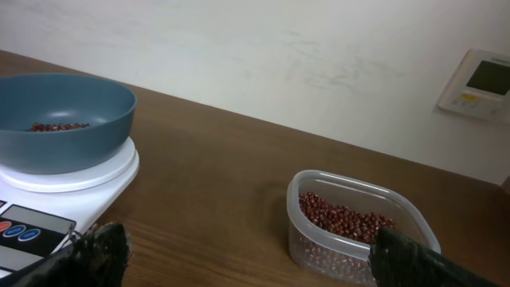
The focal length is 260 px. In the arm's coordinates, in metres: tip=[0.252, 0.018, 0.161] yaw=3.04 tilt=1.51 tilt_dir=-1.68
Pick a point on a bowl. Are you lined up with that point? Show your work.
Bowl: pixel (50, 99)
Where the gripper would land if lowered vertically: below the image
Offset right in the image ≈ -0.265 m
Offset up in the image ≈ 0.266 m
Image right, in the arm's axes = (cos(yaw), sin(yaw)) = (cos(3.04), sin(3.04)) = (-0.995, 0.101)
Image up, in the arm's axes = (-sin(yaw), cos(yaw)) = (-0.101, -0.995)
Move = offset right · image right + offset up · image up = -0.265 · (-0.995, 0.101) + 0.266 · (-0.101, -0.995) = (0.237, -0.291) m
Goal = tip + move = (0.252, 0.018) + (0.237, -0.291) = (0.489, -0.273) m
Distance to move = √(0.237² + (-0.291)²) = 0.375 m
Lined up (within 0.02 m)? 0.375 ≥ 0.02, so no
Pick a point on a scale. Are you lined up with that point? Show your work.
Scale: pixel (50, 202)
Where the gripper would land if lowered vertically: below the image
Offset right in the image ≈ -0.184 m
Offset up in the image ≈ 0.135 m
Image right, in the arm's axes = (cos(yaw), sin(yaw)) = (cos(3.04), sin(3.04)) = (-0.995, 0.101)
Image up, in the arm's axes = (-sin(yaw), cos(yaw)) = (-0.101, -0.995)
Move = offset right · image right + offset up · image up = -0.184 · (-0.995, 0.101) + 0.135 · (-0.101, -0.995) = (0.169, -0.153) m
Goal = tip + move = (0.252, 0.018) + (0.169, -0.153) = (0.421, -0.135) m
Distance to move = √(0.169² + (-0.153)²) = 0.228 m
Lined up (within 0.02 m)? 0.228 ≥ 0.02, so no
